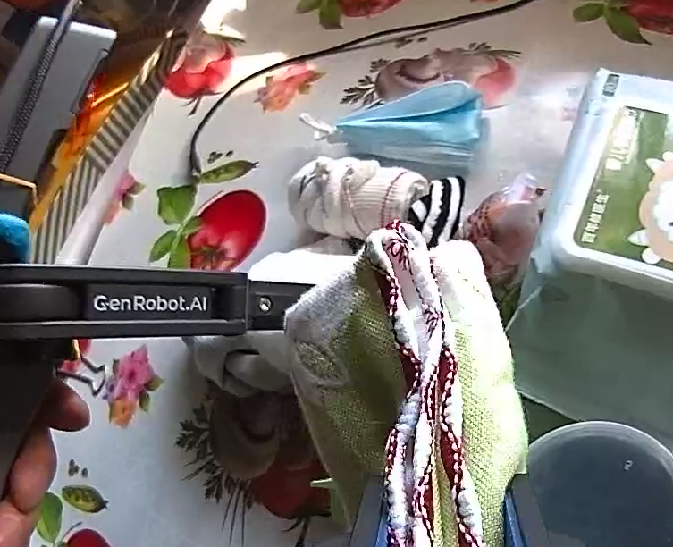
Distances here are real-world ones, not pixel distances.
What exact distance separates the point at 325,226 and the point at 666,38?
26.1 centimetres

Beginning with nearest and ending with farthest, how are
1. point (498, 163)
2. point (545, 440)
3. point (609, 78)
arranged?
1. point (545, 440)
2. point (609, 78)
3. point (498, 163)

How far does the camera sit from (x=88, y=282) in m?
0.138

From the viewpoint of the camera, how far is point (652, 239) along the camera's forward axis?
0.176 metres

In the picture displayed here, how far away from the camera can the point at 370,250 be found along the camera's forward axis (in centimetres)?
12.7

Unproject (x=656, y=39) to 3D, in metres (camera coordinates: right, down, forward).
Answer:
(0.205, -0.168, 0.304)

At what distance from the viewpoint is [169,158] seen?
0.444 m

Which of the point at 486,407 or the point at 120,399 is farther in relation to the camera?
the point at 120,399

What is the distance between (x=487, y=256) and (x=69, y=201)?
0.407 m

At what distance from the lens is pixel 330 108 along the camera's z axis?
39.1 centimetres

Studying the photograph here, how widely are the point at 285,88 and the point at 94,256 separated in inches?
8.13

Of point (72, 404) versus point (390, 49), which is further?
point (390, 49)

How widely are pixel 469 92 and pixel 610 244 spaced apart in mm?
153

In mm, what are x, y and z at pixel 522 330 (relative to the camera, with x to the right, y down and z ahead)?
(74, 22, 211)

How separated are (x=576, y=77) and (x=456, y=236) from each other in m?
0.156

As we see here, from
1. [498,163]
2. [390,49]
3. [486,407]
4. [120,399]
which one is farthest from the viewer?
[390,49]

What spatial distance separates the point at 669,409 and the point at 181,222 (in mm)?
346

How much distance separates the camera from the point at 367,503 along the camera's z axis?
0.337ft

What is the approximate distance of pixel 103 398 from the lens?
0.364 meters

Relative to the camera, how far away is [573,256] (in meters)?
0.189

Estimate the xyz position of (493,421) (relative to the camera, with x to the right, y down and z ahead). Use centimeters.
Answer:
(3.3, 3.1, 11.0)

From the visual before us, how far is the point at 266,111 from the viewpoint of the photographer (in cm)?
42.2

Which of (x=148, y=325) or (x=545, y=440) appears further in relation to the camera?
(x=545, y=440)
